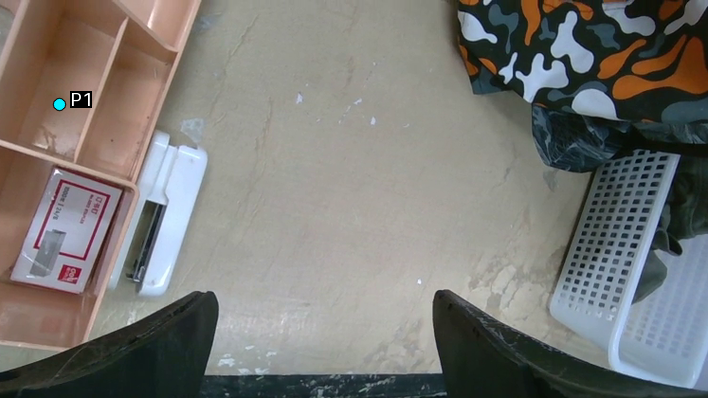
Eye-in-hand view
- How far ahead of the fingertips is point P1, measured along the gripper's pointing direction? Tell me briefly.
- Still 12.9 cm.
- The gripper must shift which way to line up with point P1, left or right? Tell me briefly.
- Left!
